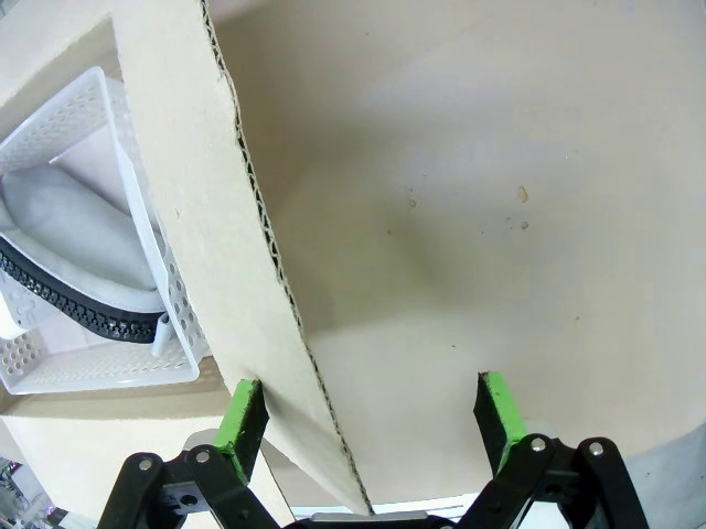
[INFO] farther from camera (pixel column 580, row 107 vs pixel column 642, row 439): Pixel column 642, row 439.
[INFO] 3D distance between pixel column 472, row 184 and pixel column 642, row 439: 12.5 inches.
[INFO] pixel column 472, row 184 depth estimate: 10.2 inches.
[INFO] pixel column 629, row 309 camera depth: 10.6 inches.
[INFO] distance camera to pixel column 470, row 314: 11.3 inches.
